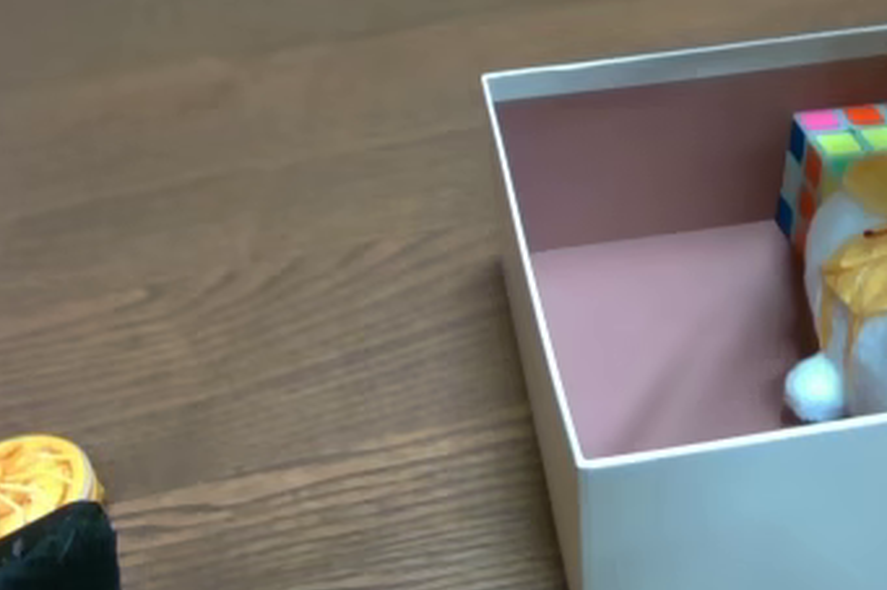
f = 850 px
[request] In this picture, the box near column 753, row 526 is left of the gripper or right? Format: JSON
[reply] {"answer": "right"}
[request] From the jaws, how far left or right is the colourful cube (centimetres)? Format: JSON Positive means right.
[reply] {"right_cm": 12.3}
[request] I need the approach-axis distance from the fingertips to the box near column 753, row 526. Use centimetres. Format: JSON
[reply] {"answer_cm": 7.6}
